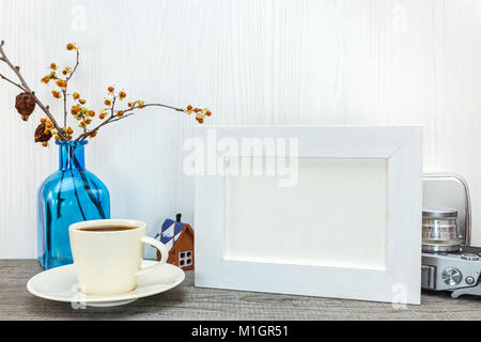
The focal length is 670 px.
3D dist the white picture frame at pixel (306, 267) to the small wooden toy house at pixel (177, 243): 15 cm
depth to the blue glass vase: 72 cm
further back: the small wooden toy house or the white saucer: The small wooden toy house
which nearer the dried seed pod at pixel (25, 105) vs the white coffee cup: The white coffee cup
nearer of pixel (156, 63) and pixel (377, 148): Pixel (377, 148)
